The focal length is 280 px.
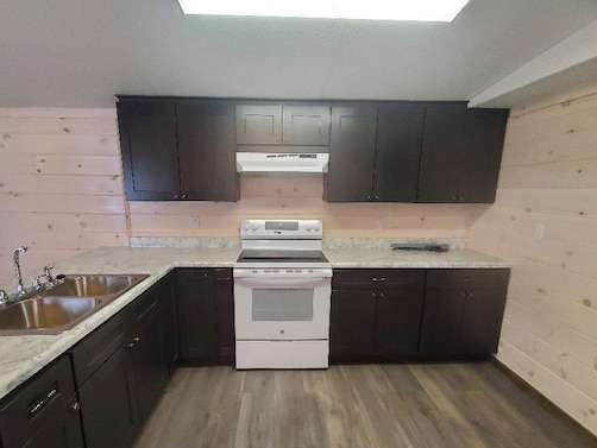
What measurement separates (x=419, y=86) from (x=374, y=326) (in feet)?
6.31

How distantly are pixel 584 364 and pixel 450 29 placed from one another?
2178 millimetres

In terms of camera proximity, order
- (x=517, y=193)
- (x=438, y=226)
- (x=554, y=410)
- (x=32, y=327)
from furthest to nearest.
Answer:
(x=438, y=226) → (x=517, y=193) → (x=554, y=410) → (x=32, y=327)

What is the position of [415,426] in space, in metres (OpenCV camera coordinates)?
(0.77, 1.35, 1.83)

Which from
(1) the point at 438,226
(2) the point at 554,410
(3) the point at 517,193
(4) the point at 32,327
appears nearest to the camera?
(4) the point at 32,327

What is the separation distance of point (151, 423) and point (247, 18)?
2464 millimetres

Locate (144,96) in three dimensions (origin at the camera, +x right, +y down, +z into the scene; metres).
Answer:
(-1.26, -1.02, 2.34)

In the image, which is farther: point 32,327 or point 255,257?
point 255,257

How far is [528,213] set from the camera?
2.34 m

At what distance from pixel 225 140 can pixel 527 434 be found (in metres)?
2.99

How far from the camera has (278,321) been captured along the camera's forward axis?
2301 millimetres

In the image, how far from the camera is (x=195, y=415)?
1829 mm

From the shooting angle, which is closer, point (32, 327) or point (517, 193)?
point (32, 327)

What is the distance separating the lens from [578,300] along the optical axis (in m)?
1.91

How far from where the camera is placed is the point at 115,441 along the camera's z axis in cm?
133

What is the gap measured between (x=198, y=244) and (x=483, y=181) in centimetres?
269

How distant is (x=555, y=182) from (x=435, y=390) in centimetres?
175

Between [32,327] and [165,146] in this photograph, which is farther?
[165,146]

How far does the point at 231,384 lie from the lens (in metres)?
2.15

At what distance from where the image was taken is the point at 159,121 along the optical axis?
2369mm

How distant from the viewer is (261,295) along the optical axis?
228 cm

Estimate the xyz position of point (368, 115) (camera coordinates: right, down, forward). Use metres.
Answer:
(0.57, -0.89, 2.51)

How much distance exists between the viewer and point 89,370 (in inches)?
46.4
